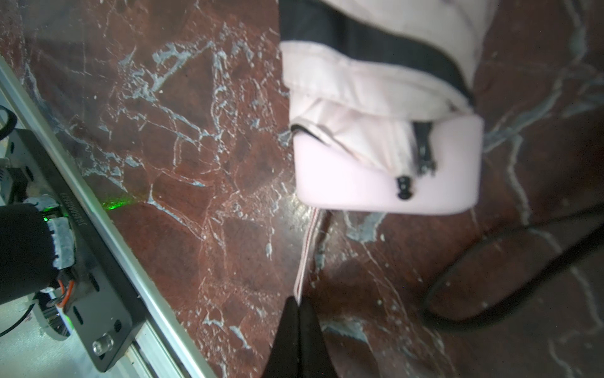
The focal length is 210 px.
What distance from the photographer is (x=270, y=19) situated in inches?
3.75

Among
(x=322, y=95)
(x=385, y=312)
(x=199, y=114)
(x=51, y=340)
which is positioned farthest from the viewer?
(x=51, y=340)

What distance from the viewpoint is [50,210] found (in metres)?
0.16

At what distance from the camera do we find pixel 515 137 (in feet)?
0.22

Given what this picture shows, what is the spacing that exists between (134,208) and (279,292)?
0.12 meters

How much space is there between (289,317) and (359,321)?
0.111 ft

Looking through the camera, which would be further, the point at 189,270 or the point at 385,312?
the point at 189,270

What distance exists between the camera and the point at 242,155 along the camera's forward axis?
108 mm

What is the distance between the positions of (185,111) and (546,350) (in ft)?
0.58

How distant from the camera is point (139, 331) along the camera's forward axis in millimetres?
153

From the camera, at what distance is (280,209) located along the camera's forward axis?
10.2cm

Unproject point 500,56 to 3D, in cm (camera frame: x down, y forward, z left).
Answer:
(-3.8, 6.7, -6.4)

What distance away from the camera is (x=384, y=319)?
0.09m

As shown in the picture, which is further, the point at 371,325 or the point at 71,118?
the point at 71,118

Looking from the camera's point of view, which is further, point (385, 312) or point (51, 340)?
point (51, 340)

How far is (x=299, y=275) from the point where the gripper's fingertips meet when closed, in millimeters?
13

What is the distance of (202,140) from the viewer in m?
0.12

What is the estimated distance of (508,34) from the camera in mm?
65

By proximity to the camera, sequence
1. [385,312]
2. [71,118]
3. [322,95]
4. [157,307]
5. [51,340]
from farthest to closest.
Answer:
[51,340]
[71,118]
[157,307]
[385,312]
[322,95]

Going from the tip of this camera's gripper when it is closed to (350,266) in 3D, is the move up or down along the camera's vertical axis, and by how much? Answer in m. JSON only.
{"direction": "up", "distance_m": 0.019}

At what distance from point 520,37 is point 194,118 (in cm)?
13.6

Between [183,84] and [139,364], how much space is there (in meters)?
0.19

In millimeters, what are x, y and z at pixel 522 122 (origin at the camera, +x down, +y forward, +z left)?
(-19, 66, -70)

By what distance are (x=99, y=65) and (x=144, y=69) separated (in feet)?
0.16

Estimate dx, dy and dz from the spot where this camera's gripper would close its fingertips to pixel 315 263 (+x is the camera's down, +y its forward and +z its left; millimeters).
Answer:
(-18, 2, -8)

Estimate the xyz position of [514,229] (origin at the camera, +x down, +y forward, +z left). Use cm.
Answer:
(1.3, 6.9, -7.1)

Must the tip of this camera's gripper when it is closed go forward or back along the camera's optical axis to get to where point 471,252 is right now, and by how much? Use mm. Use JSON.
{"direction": "back", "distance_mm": 21}
